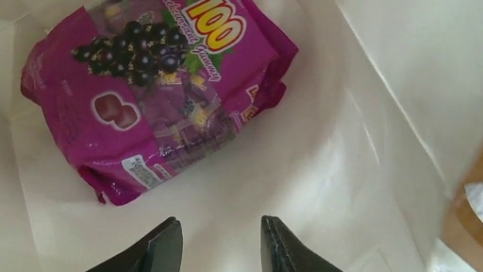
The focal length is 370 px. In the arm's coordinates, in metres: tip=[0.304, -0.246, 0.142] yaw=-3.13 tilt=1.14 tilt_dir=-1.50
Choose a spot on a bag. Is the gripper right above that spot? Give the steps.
Bag: pixel (341, 138)
Going straight down, the gripper lands at: (250, 249)
Error right in the image ≈ 0.070 m
Error up in the image ≈ 0.080 m
Image right, in the arm's axes = (cos(yaw), sin(yaw)) = (cos(-3.13), sin(-3.13)) = (-1.000, -0.012)
Image up, in the arm's axes = (-sin(yaw), cos(yaw)) = (0.012, -1.000)
Move = error right × image right + error up × image up = 0.070 × (-1.000, -0.012) + 0.080 × (0.012, -1.000) = (-0.069, -0.081) m
New position = tip + move = (0.304, -0.246) + (-0.069, -0.081) = (0.235, -0.327) m
Length of the move = √((-0.069)² + (-0.081)²) = 0.106 m
Lined up (within 0.02 m)? 0.106 ≥ 0.02, so no
